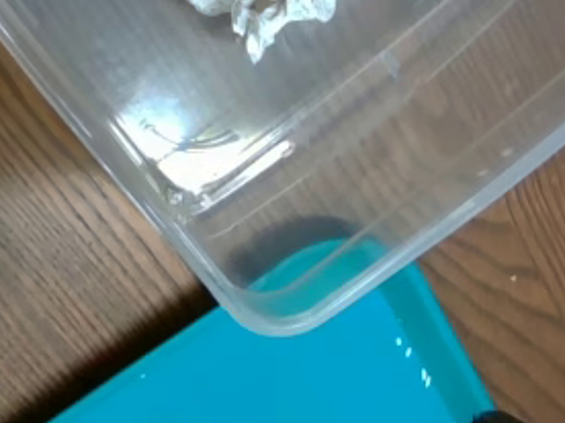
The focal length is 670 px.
Is the camera more than 20cm away from point (482, 103)?
(a) Yes
(b) No
(a) Yes
Do you think point (265, 215) or point (1, 105) is closer to the camera?
(a) point (265, 215)
(b) point (1, 105)
(b) point (1, 105)
Depth of point (84, 229) minus depth of point (240, 21)?
(a) 4.0cm
(b) 7.8cm
(a) 4.0cm
Which has the lower depth value, point (144, 144) or point (473, 289)?
(a) point (473, 289)
(b) point (144, 144)
(b) point (144, 144)
Compute the norm of the vector from point (84, 229) to point (473, 289).
(a) 36.4cm
(b) 19.0cm
(b) 19.0cm
